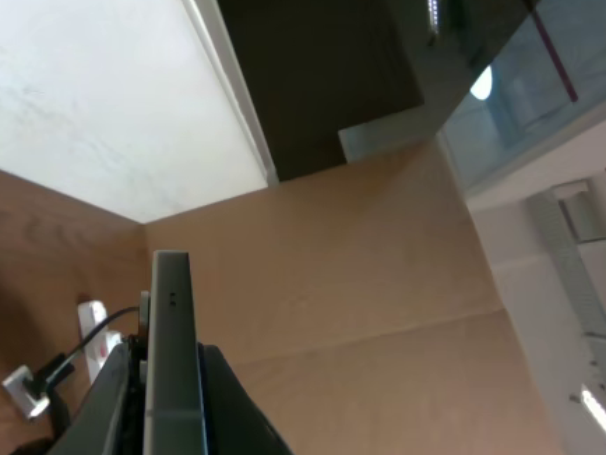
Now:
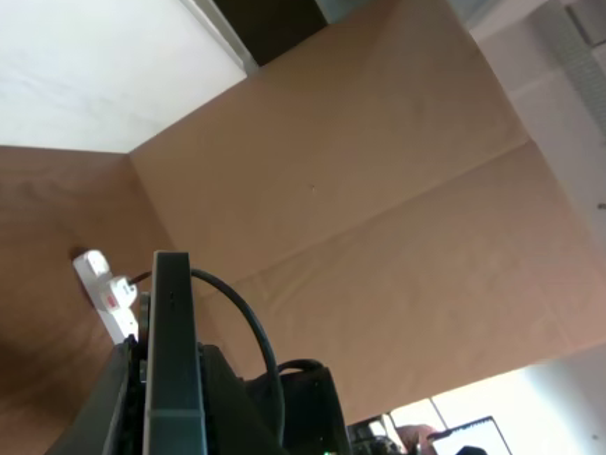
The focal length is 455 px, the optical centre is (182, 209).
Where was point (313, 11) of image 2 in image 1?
[336, 149]
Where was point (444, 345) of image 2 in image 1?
out of view
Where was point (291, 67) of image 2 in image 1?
[307, 190]
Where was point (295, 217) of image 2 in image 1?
[280, 322]
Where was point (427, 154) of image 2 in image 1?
[411, 297]
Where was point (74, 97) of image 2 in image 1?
[124, 166]
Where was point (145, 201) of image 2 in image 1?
[148, 271]
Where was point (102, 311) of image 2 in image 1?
[91, 360]
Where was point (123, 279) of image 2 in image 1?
[117, 335]
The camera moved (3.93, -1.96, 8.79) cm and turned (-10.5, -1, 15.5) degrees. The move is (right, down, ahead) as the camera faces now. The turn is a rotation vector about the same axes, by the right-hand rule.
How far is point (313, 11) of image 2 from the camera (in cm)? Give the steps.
Same point in image 1: (336, 149)
Lens distortion: small
Corrected for the turn = (336, 149) rotated by (10.5, 1, -15.5) degrees = (318, 18)
Shift in y = 18 - 11 = 7 px, too small to triangulate
Estimated depth ≈ 101.0 cm
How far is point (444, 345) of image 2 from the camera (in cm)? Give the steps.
Same point in image 1: out of view, so can't triangulate
Estimated depth ≈ 95.6 cm
